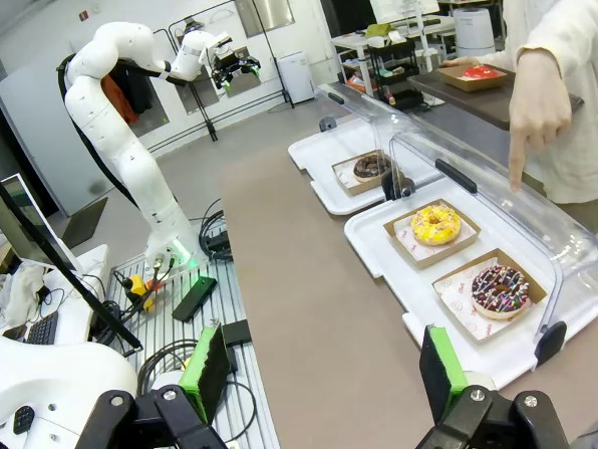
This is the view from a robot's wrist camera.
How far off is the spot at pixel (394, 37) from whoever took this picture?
276.3 centimetres
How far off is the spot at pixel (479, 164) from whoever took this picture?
50.2 centimetres
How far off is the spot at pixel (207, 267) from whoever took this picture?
106.6 centimetres
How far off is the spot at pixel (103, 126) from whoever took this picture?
84.9 centimetres
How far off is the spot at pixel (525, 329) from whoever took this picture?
44.3 centimetres
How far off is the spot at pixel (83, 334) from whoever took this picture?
90.6 centimetres
